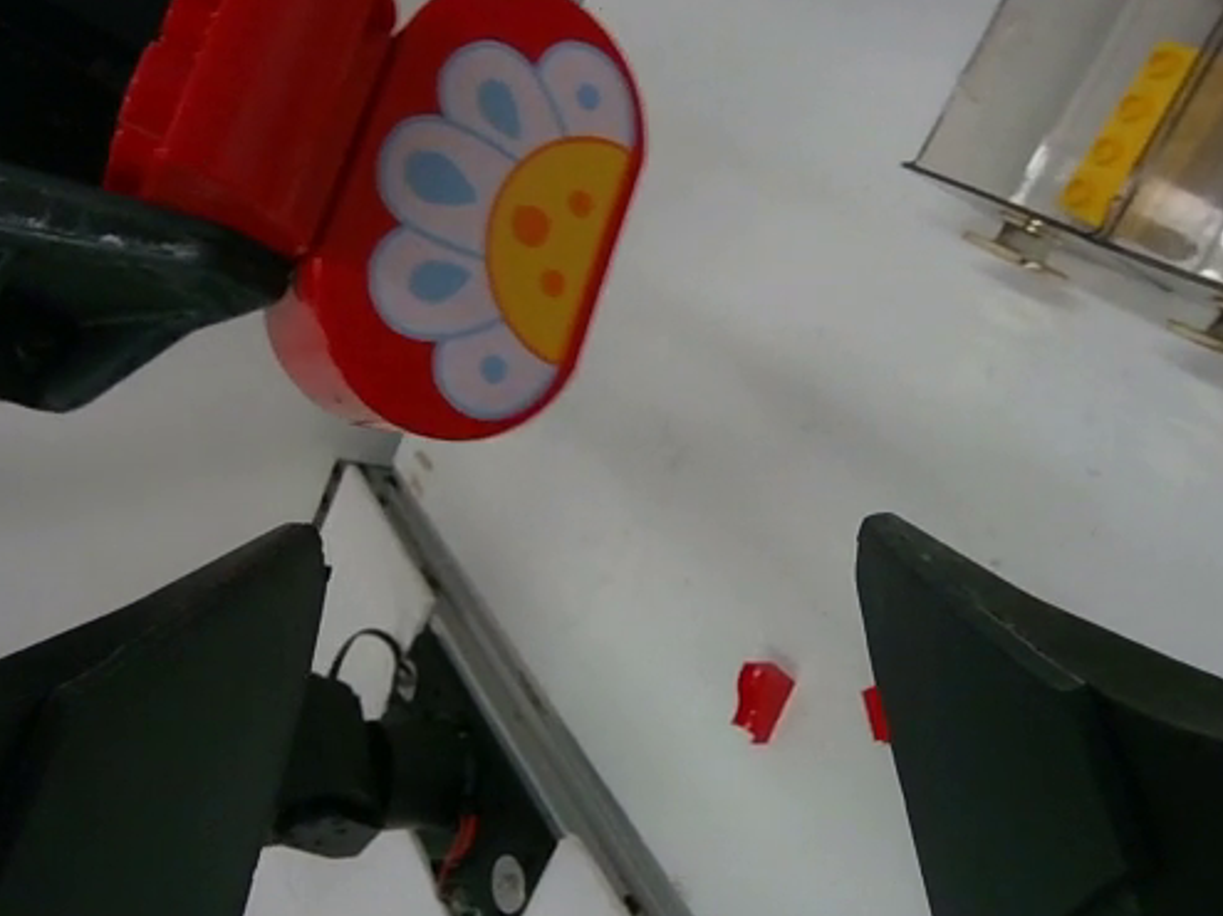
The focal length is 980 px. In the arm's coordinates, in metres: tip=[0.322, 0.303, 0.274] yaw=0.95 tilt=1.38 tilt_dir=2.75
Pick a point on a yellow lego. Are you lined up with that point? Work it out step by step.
Yellow lego: pixel (1127, 117)
Where the gripper would land if it went straight down: (1220, 671)
Gap right in the picture ≈ 0.024 m (as if seen from straight overhead; perspective puts the point's pixel left of the landing spot)
Gap up in the picture ≈ 0.178 m
Picture right, in the arm's axes = (cos(yaw), sin(yaw)) = (cos(0.95), sin(0.95)) = (0.582, 0.813)
Picture up, in the arm's axes = (-sin(yaw), cos(yaw)) = (-0.813, 0.582)
Move = gap right * picture right + gap up * picture up = 0.024 * (0.582, 0.813) + 0.178 * (-0.813, 0.582) = (-0.131, 0.123) m
New position = tip + move = (0.322, 0.303) + (-0.131, 0.123) = (0.191, 0.426) m
Length of the move = sqrt((-0.131)^2 + 0.123^2) = 0.180 m
Lined up (within 0.02 m)? 0.180 >= 0.02, so no
